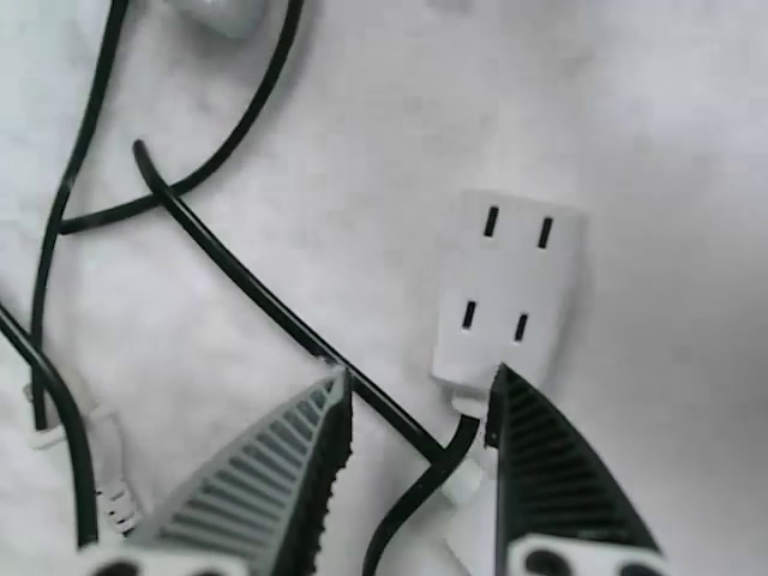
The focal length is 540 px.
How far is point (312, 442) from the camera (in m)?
0.101
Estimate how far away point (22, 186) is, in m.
0.168
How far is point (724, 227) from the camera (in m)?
0.129
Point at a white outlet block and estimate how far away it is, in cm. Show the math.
Location: (510, 269)
Opposite edges: (484, 398), (525, 199)
Apparent size = √((525 − 484)² + (398 − 199)²) = 203 px
Physical size ≈ 5.1 cm
Depth = focal length × physical size / apparent size = 540 × 5.1 / 203 = 13.6 cm
